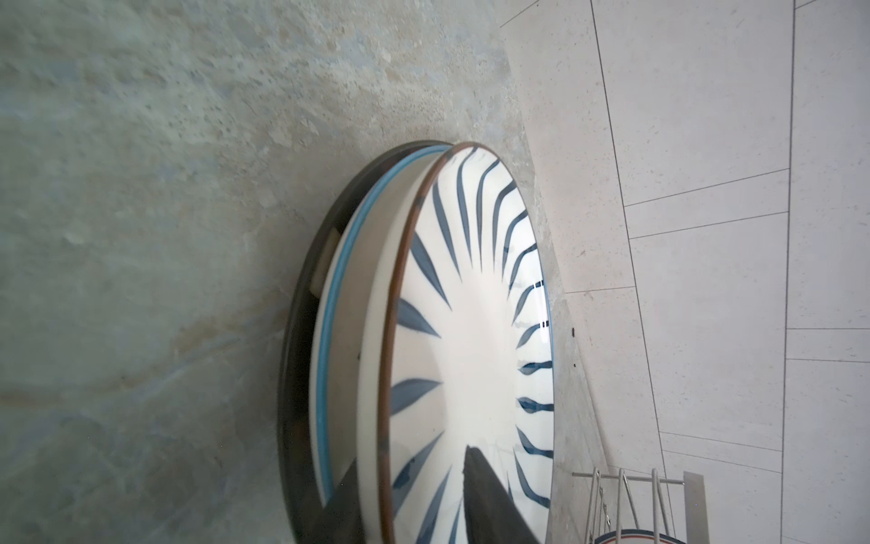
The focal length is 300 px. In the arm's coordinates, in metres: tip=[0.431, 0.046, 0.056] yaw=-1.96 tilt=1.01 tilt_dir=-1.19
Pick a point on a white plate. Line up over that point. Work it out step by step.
White plate: at (457, 344)
Spot straight below the gripper: (329, 438)
Error right in the image ≈ 0.051 m
Error up in the image ≈ 0.034 m
Image right, in the arm's axes = (cos(yaw), sin(yaw)) = (cos(-1.96), sin(-1.96)) = (-0.379, -0.925)
Image up, in the arm's axes = (-sin(yaw), cos(yaw)) = (0.925, -0.379)
Move = error right · image right + error up · image up = 0.051 · (-0.379, -0.925) + 0.034 · (0.925, -0.379) = (0.012, -0.060) m
New position = tip + move = (0.431, 0.046) + (0.012, -0.060) = (0.443, -0.014) m
Length of the move = √(0.012² + (-0.060)²) = 0.061 m
Lined up to begin with (within 0.02 m)? 0.061 ≥ 0.02, so no
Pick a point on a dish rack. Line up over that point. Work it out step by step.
Dish rack: at (693, 488)
Spot straight below the gripper: (329, 438)
Error right in the image ≈ 0.305 m
Error up in the image ≈ -0.084 m
Image right, in the arm's axes = (cos(yaw), sin(yaw)) = (cos(-1.96), sin(-1.96)) = (-0.379, -0.925)
Image up, in the arm's axes = (-sin(yaw), cos(yaw)) = (0.925, -0.379)
Move = error right · image right + error up · image up = 0.305 · (-0.379, -0.925) + (-0.084) · (0.925, -0.379) = (-0.193, -0.250) m
New position = tip + move = (0.431, 0.046) + (-0.193, -0.250) = (0.238, -0.204) m
Length of the move = √((-0.193)² + (-0.250)²) = 0.316 m
Lined up to begin with (within 0.02 m)? 0.316 ≥ 0.02, so no
